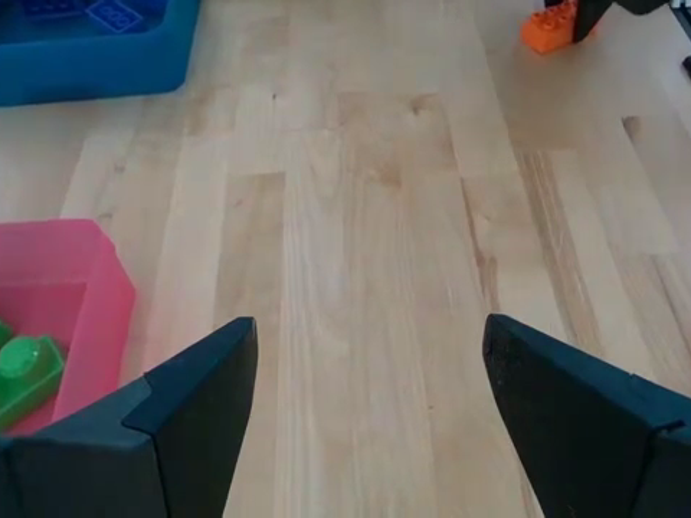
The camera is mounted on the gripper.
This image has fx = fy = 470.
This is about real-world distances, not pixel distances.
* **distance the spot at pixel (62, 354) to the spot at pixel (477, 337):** 0.282m
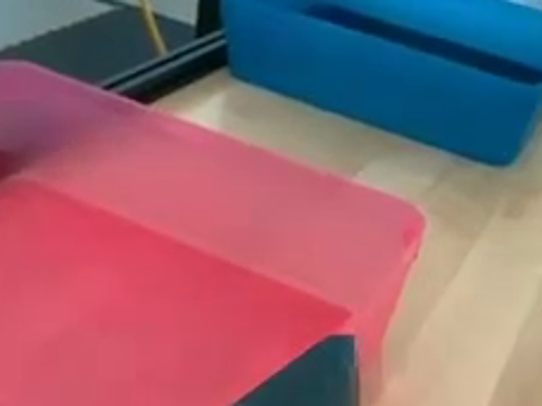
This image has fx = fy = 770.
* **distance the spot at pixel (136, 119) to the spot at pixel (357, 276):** 0.142m
